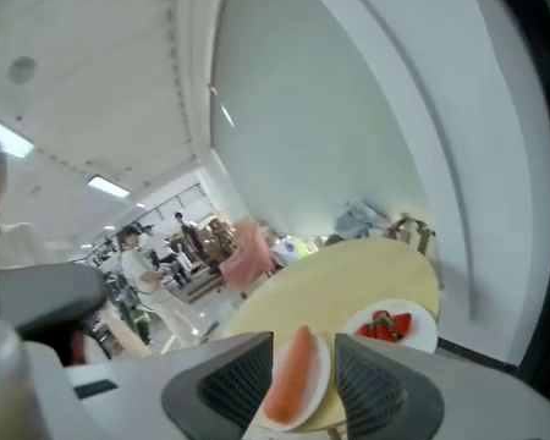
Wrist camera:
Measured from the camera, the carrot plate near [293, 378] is 20.9 cm away.
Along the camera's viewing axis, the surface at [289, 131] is 121.2 cm out.
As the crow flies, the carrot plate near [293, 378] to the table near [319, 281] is 29.3 cm.
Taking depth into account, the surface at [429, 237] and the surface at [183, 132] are 391.2 cm apart.
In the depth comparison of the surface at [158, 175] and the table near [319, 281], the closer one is the table near [319, 281].
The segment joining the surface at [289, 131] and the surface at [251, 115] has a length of 55.5 cm.
